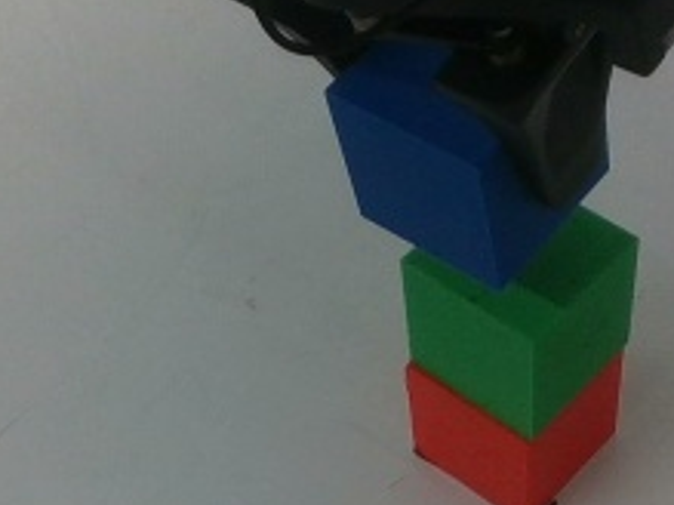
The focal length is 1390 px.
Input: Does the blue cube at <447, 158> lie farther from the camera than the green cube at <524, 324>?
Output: No
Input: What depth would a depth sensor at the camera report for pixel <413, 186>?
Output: ~353mm
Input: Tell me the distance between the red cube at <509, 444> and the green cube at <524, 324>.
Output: ~60mm
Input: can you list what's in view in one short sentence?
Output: there's a blue cube, a green cube, a red cube, a black gripper and a plain pale surface.
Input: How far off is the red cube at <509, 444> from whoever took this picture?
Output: ~427mm
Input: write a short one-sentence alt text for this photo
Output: a black gripper holds a blue cube over a green cube stacked on a red one.
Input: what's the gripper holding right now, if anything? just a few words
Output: a blue cube
